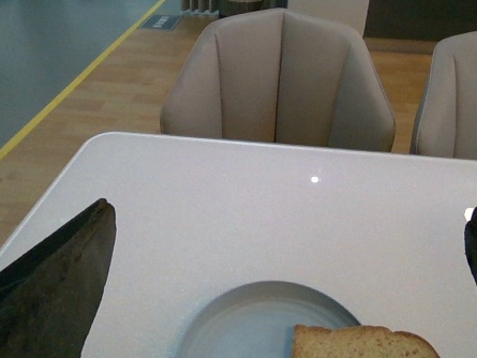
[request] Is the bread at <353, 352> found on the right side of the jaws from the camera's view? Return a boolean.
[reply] true
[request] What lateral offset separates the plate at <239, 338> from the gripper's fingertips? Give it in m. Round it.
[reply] 0.02 meters left, approximately.
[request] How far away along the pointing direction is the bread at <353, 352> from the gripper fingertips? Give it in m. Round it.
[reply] 0.16 meters or so.
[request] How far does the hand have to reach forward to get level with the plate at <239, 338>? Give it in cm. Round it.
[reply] Roughly 20 centimeters ahead of the tips.
